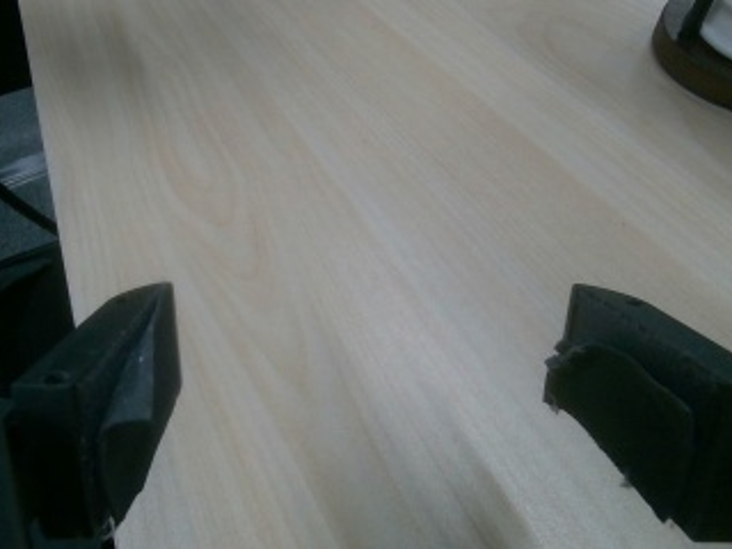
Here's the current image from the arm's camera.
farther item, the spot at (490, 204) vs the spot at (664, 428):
spot at (490, 204)
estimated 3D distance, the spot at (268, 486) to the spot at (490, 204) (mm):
123
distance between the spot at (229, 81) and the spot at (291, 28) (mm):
57
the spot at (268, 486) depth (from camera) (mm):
129
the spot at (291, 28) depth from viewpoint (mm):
276
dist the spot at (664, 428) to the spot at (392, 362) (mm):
85
